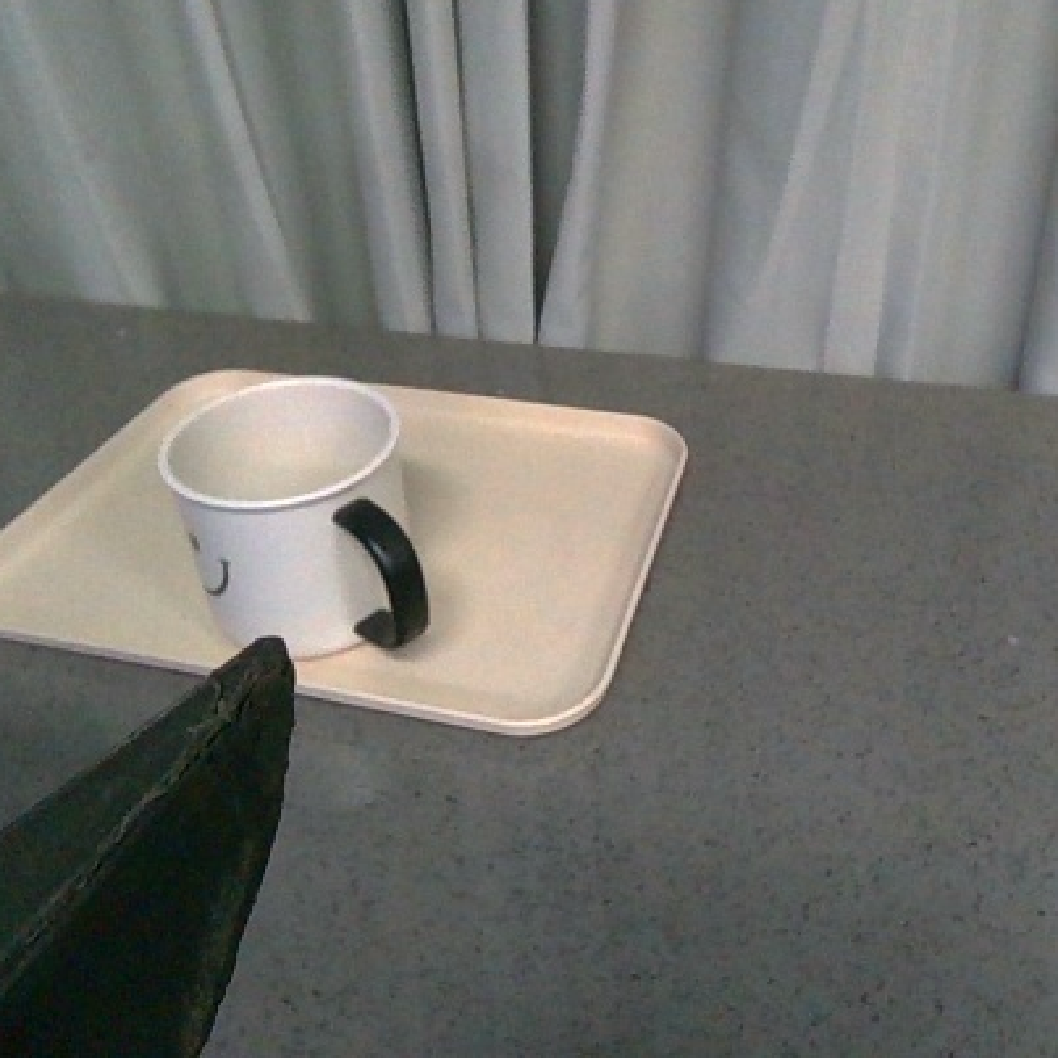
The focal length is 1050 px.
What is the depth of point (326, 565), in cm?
40.4
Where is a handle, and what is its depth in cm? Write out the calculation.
Location: (392, 626)
Opposite edges: (369, 500), (397, 647)
Size in pixels = √((397 − 369)² + (647 − 500)²) = 150 px
Physical size ≈ 6.1 cm
Distance = focal length × physical size / size in pixels = 1050 × 6.1 / 150 = 42.7 cm
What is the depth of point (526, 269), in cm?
64.8
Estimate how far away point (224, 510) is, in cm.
38.9
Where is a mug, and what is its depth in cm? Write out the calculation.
Location: (282, 473)
Opposite edges: (269, 382), (312, 655)
Size in pixels = √((312 − 269)² + (655 − 382)²) = 276 px
Physical size ≈ 11.8 cm
Distance = focal length × physical size / size in pixels = 1050 × 11.8 / 276 = 44.9 cm
